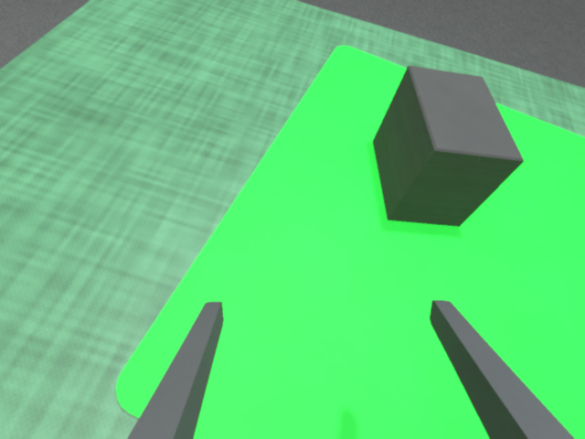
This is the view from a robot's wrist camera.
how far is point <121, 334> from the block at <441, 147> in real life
Around 17.5 cm
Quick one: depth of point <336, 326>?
Around 18.6 cm
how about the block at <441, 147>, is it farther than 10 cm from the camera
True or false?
True
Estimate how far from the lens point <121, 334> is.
Around 16.9 cm
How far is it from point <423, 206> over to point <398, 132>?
Around 4.7 cm
